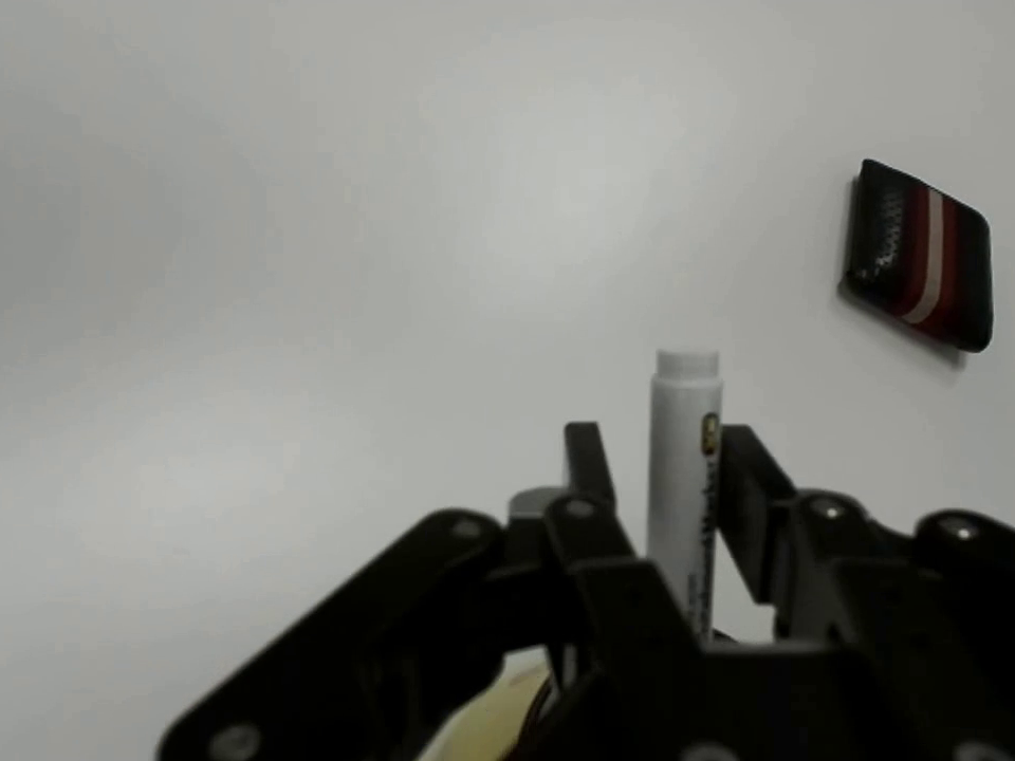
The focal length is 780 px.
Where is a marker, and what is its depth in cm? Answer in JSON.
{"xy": [686, 384], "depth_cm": 16.3}
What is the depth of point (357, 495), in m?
0.285
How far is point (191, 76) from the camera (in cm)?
33.4
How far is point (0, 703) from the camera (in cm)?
22.2
